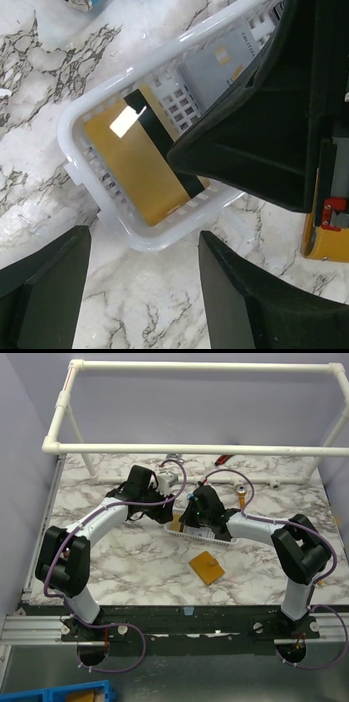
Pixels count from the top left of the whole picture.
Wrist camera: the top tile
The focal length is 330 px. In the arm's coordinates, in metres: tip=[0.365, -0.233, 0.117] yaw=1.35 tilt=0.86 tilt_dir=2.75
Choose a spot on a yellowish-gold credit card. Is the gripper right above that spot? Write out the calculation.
Yellowish-gold credit card: at (132, 165)
Going straight down, the gripper lands at: (125, 223)
Gap right in the picture: about 0.006 m
Gap up in the picture: about 0.038 m
Picture right, in the arm's axes = (cos(yaw), sin(yaw)) = (cos(1.35), sin(1.35)) = (0.219, 0.976)
Picture up, in the arm's axes = (-sin(yaw), cos(yaw)) = (-0.976, 0.219)
Move = gap right * picture right + gap up * picture up = 0.006 * (0.219, 0.976) + 0.038 * (-0.976, 0.219) = (-0.036, 0.014) m
New position = tip + move = (0.365, -0.233) + (-0.036, 0.014) = (0.329, -0.219) m
Length of the move = sqrt((-0.036)^2 + 0.014^2) = 0.039 m
Lined up (within 0.02 m)? 0.039 >= 0.02, so no
